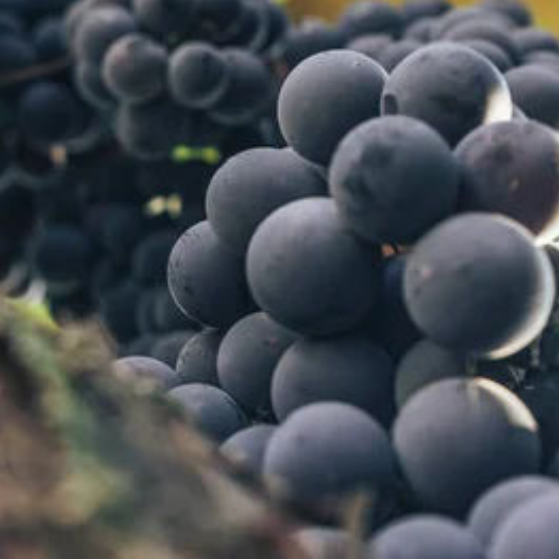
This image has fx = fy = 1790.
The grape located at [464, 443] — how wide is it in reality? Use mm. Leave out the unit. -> 16
